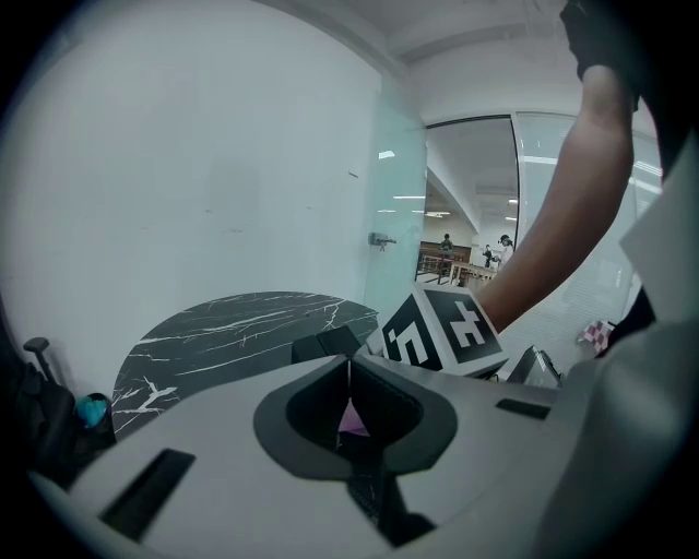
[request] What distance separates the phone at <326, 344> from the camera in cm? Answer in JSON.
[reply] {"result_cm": 27.7}
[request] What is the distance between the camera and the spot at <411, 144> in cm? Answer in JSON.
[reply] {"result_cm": 122.4}
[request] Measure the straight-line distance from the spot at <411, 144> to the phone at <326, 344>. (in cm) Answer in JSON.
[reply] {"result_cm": 175.8}
